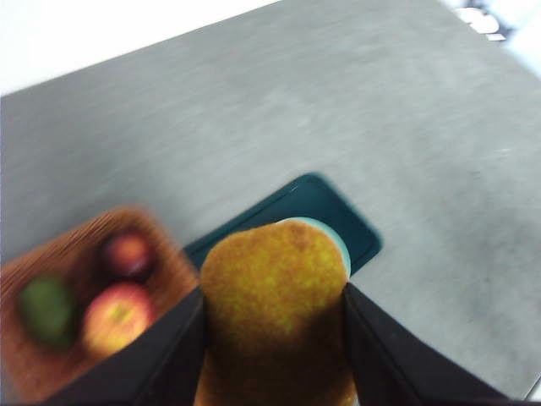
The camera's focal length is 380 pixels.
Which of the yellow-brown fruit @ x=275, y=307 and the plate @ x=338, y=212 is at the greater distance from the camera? the plate
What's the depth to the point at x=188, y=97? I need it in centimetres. 64.5 centimetres
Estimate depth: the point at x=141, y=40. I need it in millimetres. 672 millimetres
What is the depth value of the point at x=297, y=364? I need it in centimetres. 10.8 centimetres
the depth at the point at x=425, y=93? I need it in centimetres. 75.1 centimetres
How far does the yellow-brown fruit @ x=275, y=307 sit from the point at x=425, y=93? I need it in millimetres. 748 millimetres
